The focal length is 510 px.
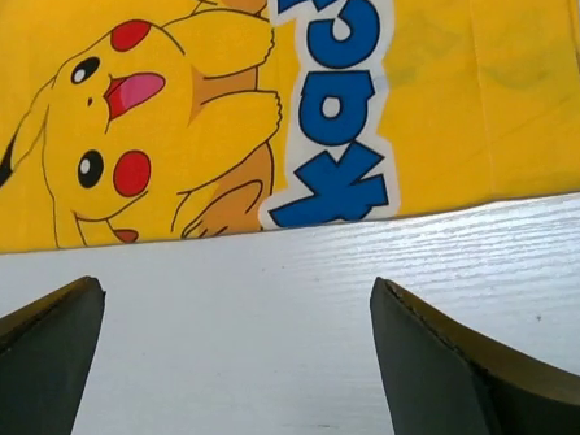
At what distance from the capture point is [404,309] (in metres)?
0.121

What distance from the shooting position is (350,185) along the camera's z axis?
0.970 ft

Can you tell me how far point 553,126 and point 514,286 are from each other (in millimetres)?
79

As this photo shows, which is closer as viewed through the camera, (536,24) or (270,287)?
(536,24)

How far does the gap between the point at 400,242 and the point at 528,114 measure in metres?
0.089

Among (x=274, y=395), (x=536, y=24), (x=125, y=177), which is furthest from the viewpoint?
(x=125, y=177)

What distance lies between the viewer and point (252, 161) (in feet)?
1.083

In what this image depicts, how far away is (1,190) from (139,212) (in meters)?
0.182

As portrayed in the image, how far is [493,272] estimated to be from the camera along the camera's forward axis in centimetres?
25.3

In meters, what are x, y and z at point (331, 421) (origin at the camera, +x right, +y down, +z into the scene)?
(0.023, 0.111, 0.275)

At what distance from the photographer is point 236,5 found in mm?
361

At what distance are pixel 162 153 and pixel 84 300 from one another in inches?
9.83

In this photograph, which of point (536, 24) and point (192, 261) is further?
point (192, 261)

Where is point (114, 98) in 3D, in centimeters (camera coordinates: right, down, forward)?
(-14.1, -9.6, 40.4)

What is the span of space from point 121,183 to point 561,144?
0.290 meters

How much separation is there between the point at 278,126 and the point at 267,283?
100 millimetres

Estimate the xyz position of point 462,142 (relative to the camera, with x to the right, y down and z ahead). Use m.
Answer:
(0.089, -0.039, 0.271)

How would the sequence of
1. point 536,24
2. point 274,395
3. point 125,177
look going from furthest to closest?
1. point 125,177
2. point 274,395
3. point 536,24

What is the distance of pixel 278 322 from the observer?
301 millimetres

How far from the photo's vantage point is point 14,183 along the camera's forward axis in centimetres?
44.8

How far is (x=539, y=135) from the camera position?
255 mm

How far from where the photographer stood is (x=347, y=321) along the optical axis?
0.282m

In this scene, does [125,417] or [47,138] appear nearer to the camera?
[125,417]
